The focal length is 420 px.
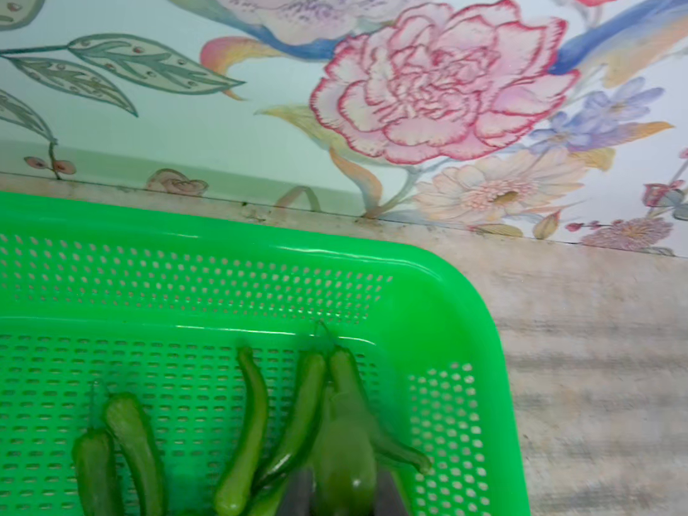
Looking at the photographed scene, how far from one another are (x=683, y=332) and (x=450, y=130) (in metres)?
0.374

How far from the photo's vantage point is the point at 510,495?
238mm

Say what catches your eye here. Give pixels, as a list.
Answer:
- green perforated basket (137, 215)
- small green pepper (343, 470)

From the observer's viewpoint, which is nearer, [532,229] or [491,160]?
[491,160]

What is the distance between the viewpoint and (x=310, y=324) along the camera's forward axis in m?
0.327

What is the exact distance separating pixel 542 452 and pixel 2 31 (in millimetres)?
455

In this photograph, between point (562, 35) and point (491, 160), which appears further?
point (491, 160)

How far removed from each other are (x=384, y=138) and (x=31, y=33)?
20.8 centimetres

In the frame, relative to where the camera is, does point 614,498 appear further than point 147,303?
Yes

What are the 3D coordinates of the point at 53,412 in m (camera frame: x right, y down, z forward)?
(-0.182, 0.091, 0.266)

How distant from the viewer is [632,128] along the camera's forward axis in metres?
0.299

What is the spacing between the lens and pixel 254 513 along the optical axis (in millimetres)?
249

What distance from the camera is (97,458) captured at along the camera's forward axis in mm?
246

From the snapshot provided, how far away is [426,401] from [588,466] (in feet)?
0.581

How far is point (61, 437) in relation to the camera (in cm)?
26.3

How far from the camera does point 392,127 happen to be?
0.288 metres

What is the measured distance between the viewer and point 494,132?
0.298 metres

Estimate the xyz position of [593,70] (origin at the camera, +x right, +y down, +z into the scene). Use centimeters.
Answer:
(14.8, -10.5, 25.2)
